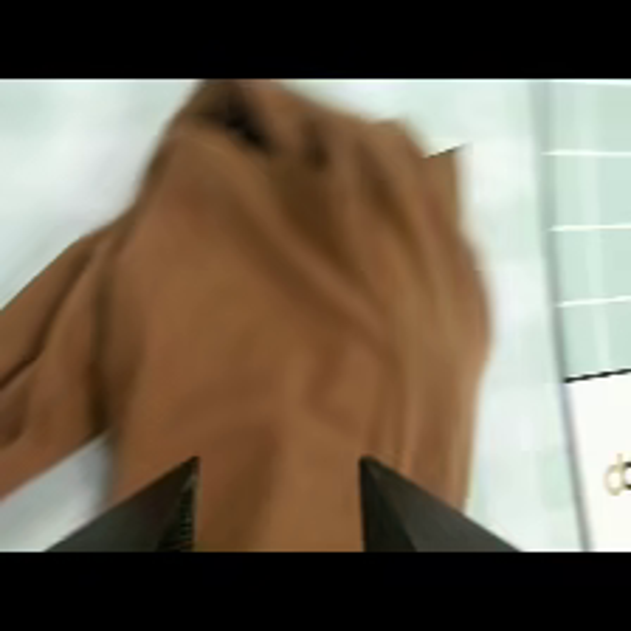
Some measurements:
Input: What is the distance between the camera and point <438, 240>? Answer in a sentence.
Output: The camera sees point <438, 240> at a depth of 38.5 centimeters.
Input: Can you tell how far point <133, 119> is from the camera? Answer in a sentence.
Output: The camera is separated from point <133, 119> by 35.2 centimeters.
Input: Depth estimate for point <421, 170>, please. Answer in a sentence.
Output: The distance from the camera to point <421, 170> is 38.5 centimeters.
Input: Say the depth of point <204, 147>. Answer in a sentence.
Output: The z-distance from the camera to point <204, 147> is 34.2 centimeters.
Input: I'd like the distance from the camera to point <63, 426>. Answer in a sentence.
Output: The distance between the lens and point <63, 426> is 31.1 centimeters.
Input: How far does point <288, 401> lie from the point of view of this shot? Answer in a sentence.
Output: From the lens, point <288, 401> is about 35.3 centimeters away.
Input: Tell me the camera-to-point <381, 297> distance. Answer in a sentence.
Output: The z-distance from the camera to point <381, 297> is 36.6 centimeters.
